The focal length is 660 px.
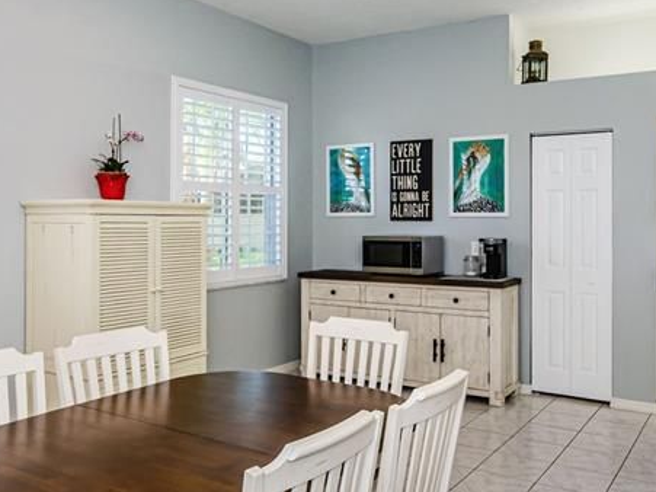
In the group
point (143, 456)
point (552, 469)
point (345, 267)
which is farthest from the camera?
point (345, 267)

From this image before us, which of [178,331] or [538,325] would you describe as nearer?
[178,331]

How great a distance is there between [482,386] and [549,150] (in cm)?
191

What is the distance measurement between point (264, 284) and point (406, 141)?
1.75 m

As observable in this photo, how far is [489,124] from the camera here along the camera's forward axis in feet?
17.5

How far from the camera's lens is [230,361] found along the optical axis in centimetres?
527

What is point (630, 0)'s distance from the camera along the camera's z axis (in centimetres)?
492

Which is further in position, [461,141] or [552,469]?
[461,141]

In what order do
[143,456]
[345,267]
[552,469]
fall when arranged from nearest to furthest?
[143,456] < [552,469] < [345,267]

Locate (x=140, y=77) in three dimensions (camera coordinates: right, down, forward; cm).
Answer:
(-126, -113, 451)

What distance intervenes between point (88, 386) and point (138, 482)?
1.00 metres

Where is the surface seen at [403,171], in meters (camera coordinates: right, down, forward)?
(0.67, -0.65, 5.74)

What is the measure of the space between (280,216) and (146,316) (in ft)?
7.08

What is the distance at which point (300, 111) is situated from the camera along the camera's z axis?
6.10 m

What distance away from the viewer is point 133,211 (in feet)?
12.5

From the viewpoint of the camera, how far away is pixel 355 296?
5.38m

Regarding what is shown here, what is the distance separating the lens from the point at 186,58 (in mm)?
4865

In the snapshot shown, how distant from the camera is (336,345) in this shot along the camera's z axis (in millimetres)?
2856

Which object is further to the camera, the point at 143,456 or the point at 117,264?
the point at 117,264

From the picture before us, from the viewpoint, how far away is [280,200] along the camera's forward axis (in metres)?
5.84

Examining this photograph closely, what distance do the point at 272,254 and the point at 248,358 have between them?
0.94 meters

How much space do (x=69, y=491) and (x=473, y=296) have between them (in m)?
3.78

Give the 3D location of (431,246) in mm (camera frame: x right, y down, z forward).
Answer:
(854, 12, 5364)
